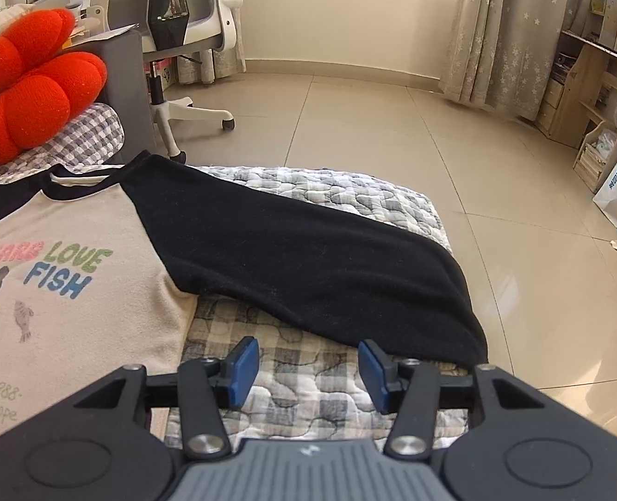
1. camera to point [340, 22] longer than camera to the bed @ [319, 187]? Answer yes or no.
yes
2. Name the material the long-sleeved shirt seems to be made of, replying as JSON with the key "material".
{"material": "fabric"}
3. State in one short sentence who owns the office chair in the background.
I can't tell from the photo who owns the chair.
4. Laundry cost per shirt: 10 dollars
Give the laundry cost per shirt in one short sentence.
The laundry cost is 10 dollars per shirt.
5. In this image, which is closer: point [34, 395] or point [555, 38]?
It's point [34, 395].
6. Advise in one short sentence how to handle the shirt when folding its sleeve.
Grip the sleeve gently near the cuff and fold it inward over the body without pulling hard on the fabric.
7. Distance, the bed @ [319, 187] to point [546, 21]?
208.6 centimeters
